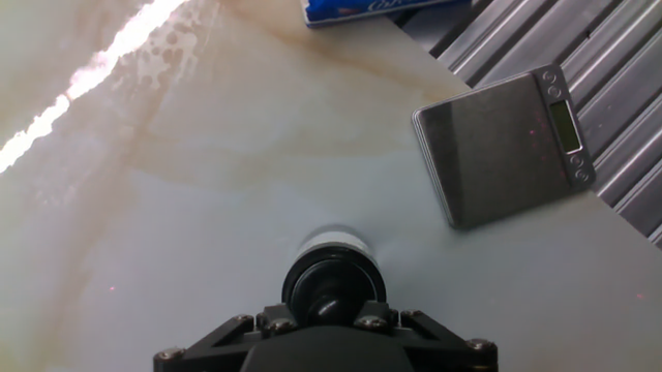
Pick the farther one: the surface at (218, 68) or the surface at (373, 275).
the surface at (218, 68)
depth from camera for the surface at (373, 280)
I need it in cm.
28.7 cm
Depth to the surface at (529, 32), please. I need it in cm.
39.4 cm
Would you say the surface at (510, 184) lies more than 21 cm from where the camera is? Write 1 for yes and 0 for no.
1
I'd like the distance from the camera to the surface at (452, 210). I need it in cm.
38.3 cm
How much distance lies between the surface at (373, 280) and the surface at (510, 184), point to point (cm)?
16.4 cm
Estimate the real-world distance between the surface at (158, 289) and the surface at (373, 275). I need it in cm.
20.9 cm
